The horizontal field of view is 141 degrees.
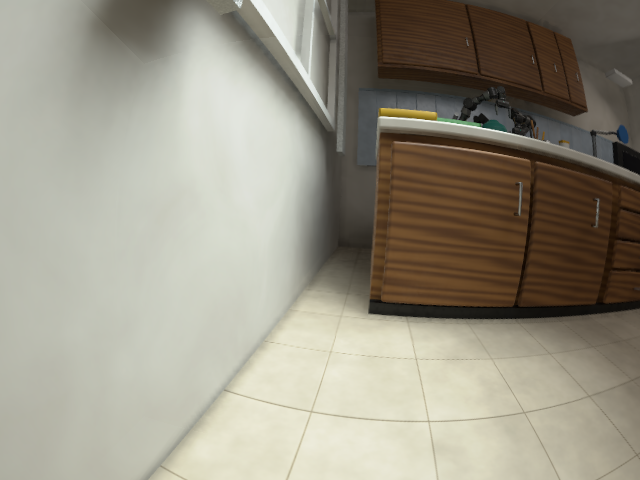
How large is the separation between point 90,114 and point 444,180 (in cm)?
112.2

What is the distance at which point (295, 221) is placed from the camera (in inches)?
47.63

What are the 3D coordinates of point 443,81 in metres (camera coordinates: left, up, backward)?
(-1.278, 1.640, -2.143)

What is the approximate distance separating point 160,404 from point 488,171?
132.5cm

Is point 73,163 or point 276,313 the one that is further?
point 276,313

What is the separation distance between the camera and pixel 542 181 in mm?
874

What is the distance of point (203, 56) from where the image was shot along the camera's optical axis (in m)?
0.417

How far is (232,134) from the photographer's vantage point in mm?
595

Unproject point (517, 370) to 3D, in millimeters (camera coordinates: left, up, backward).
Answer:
(-682, -451, -639)

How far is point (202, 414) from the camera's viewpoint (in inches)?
19.54

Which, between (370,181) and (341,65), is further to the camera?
(370,181)

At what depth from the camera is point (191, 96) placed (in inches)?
16.42

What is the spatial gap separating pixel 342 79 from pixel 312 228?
110.3 cm

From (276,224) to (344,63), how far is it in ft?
4.680

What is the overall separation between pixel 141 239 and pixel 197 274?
17.8cm

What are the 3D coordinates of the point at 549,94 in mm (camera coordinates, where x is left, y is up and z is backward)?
(-2449, 1553, -1695)

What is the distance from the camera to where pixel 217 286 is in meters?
0.591

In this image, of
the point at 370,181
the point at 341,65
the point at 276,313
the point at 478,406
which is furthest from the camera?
the point at 370,181

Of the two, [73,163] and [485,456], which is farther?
[485,456]

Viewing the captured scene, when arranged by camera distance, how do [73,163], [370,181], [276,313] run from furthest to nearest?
1. [370,181]
2. [276,313]
3. [73,163]

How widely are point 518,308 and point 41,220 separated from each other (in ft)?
5.269

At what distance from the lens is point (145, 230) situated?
0.359m

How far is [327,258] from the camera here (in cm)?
222.3
